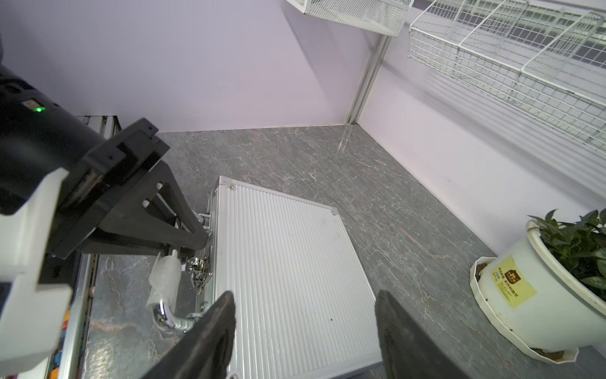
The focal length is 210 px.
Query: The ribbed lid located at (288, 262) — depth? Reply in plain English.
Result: Approximately 30.1 cm.
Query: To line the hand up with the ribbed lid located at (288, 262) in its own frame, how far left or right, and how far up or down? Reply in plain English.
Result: Shift 2.4 cm left and 13.9 cm down.
